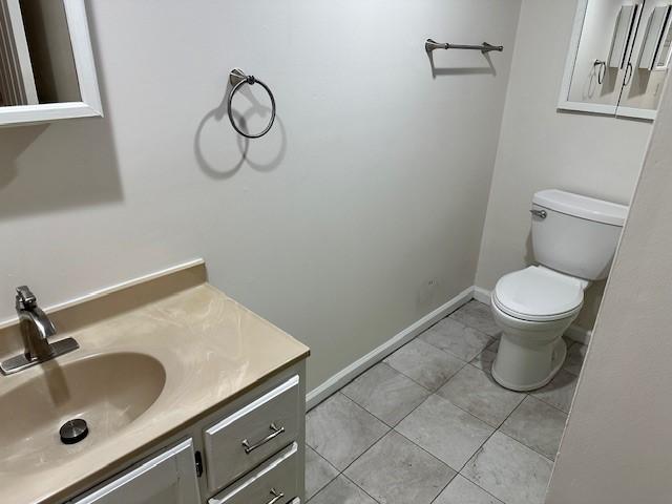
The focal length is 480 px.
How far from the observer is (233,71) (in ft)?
4.39

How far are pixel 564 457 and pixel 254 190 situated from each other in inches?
43.2

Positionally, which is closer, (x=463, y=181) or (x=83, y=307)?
(x=83, y=307)

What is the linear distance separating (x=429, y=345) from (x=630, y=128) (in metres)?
1.40

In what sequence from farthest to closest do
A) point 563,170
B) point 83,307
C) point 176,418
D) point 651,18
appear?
point 563,170, point 651,18, point 83,307, point 176,418

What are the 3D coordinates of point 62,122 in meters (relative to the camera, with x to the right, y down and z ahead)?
(-0.61, -0.29, 1.07)

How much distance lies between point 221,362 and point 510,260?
2113mm

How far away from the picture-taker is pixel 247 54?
1361mm

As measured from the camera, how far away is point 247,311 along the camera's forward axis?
135 centimetres

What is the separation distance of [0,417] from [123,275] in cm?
42

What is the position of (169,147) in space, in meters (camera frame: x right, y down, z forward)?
(-0.44, -0.28, 1.28)

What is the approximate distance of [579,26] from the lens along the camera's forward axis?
7.18ft

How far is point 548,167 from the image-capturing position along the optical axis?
2.47 m

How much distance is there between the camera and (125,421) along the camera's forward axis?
1139 mm

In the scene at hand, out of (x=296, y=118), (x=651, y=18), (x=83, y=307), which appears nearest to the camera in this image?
(x=83, y=307)

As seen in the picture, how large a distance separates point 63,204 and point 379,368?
166 centimetres

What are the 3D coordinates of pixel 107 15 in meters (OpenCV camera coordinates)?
(-0.51, -0.53, 1.08)

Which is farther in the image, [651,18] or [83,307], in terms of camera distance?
[651,18]

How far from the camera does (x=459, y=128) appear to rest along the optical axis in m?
2.32

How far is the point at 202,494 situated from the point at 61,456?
0.31m

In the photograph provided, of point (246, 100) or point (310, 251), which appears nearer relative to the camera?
point (246, 100)

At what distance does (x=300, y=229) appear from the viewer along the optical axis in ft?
5.69

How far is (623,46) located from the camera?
6.95 ft
